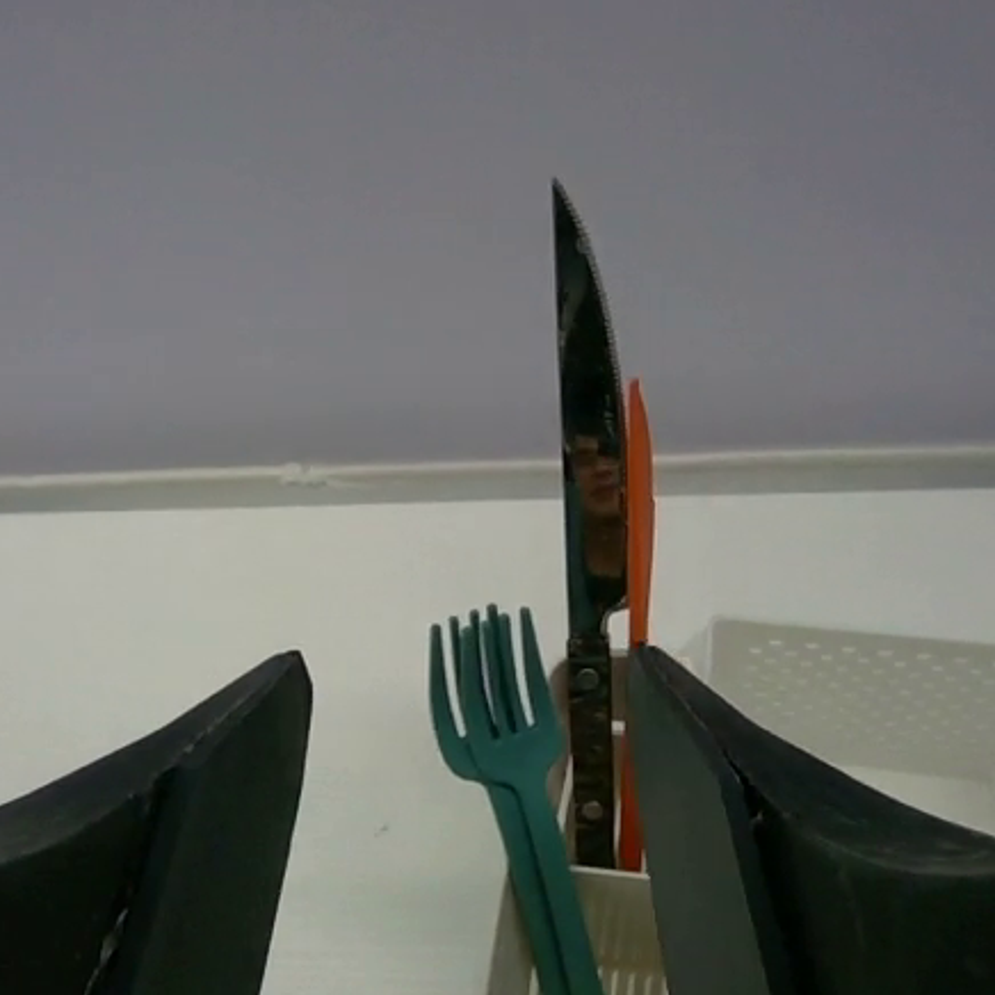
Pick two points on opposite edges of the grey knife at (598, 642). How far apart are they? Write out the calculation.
Real size ≈ 15.9 cm
Opposite edges: (586, 233), (605, 867)
Size in the image = √((605 - 586)² + (867 - 233)²) = 634 px
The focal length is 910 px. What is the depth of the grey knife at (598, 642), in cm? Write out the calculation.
Depth = focal length × real size / size in the image = 910 × 15.9 / 634 = 22.8 cm
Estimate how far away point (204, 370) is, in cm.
48.0
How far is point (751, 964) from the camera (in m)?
0.08
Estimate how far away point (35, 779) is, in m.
0.40
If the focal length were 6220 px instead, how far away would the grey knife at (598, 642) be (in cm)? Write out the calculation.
Depth = focal length × real size / size in the image = 6220 × 15.9 / 634 = 156.0 cm
